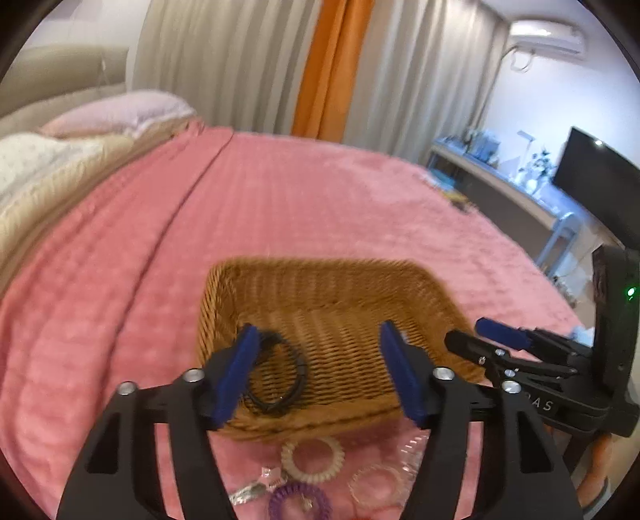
Is the wicker basket at [332, 280] in front of the pink bedspread at [280, 200], as seen from the camera? Format: JSON -> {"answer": true}
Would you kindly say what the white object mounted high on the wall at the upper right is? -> It is an air conditioner.
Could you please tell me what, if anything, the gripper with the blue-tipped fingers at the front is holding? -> It doesn't appear to be holding anything, as its fingers are open.
Please tell me the depth of pixel [333, 324] as seen from the camera. In cm, please. Format: JSON -> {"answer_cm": 28.6}
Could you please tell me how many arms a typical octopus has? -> Eight arms
Camera-to-pixel [256, 153] range, in cm? Format: JSON -> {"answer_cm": 83.5}
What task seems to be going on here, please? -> Ring-shaped bands or bracelets seem to be getting sorted into or out of a container.
Which object, pixel [324, 289] or pixel [312, 186], has more distance to the camera? Format: JSON -> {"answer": "pixel [312, 186]"}
